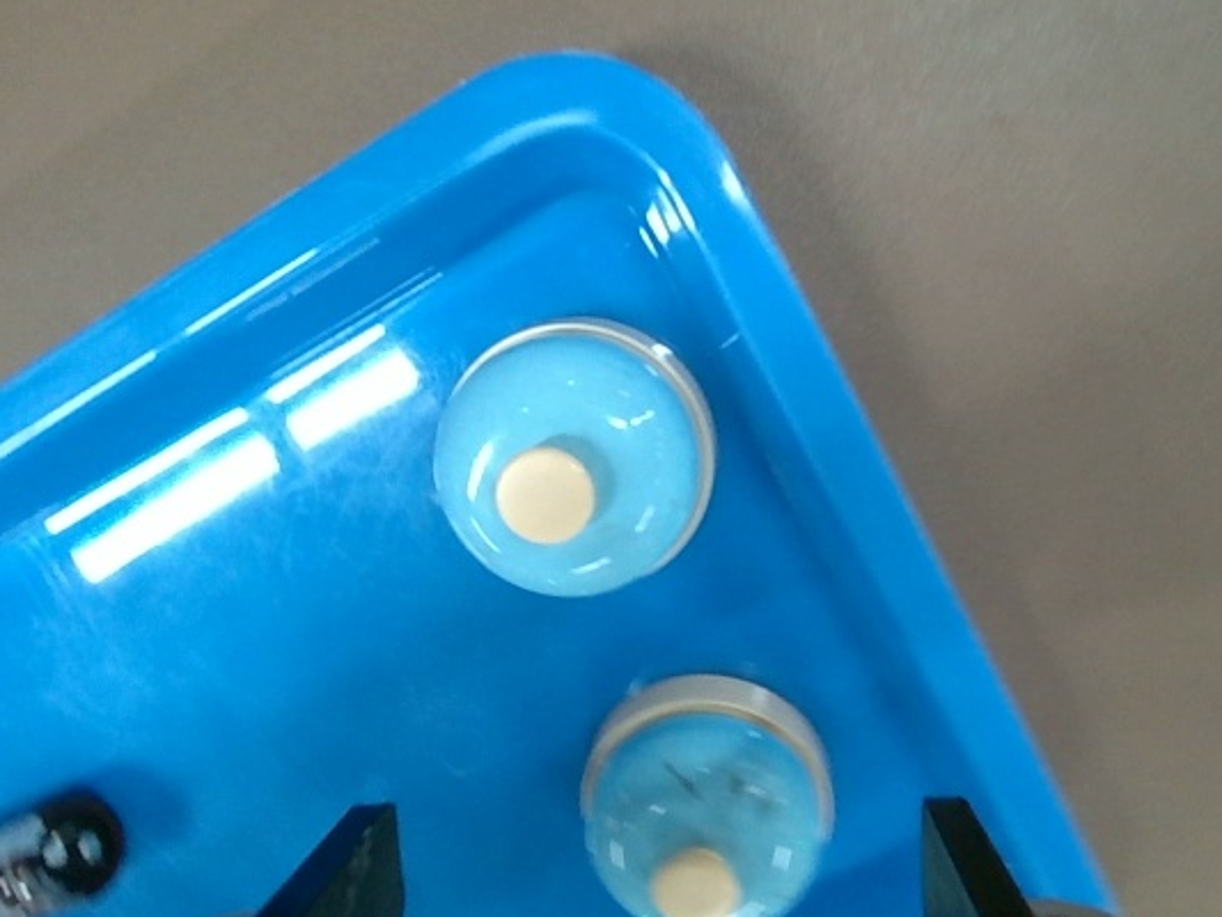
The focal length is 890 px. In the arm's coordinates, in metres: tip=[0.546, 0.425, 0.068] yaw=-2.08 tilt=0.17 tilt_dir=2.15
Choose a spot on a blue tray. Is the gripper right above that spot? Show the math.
Blue tray: at (287, 649)
Spot straight below the gripper: (695, 651)
Error right in the image ≈ -0.110 m
Error up in the image ≈ -0.001 m
Image right, in the arm's axes = (cos(yaw), sin(yaw)) = (cos(-2.08), sin(-2.08)) = (-0.487, -0.873)
Image up, in the arm's axes = (-sin(yaw), cos(yaw)) = (0.873, -0.487)
Move = error right · image right + error up · image up = -0.110 · (-0.487, -0.873) + (-0.001) · (0.873, -0.487) = (0.053, 0.097) m
Target = tip + move = (0.546, 0.425) + (0.053, 0.097) = (0.599, 0.522) m
Distance to move = √(0.053² + 0.097²) = 0.111 m
Lined up (within 0.02 m)? 0.111 ≥ 0.02, so no
